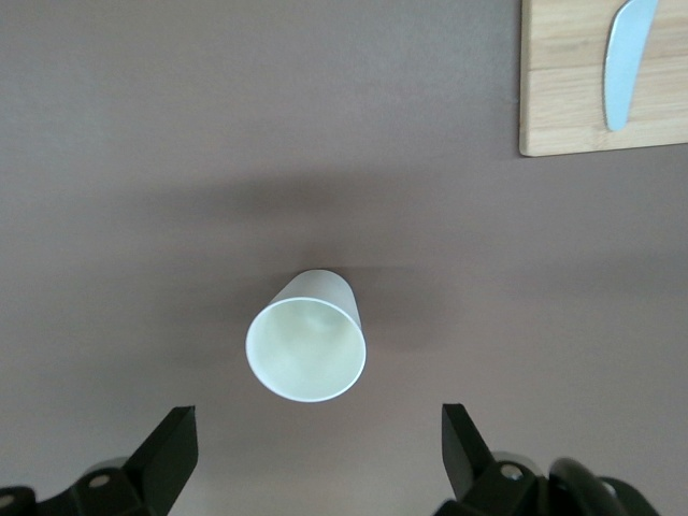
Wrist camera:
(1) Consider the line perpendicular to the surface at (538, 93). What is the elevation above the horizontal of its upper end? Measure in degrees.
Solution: 88°
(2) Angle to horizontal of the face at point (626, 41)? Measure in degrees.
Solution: 1°
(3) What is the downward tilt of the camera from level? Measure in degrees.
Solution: 72°
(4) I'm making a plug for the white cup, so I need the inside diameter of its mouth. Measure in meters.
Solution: 0.070 m
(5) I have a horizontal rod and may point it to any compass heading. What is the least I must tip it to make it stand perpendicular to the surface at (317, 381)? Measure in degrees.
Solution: 20°
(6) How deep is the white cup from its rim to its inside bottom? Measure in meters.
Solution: 0.072 m
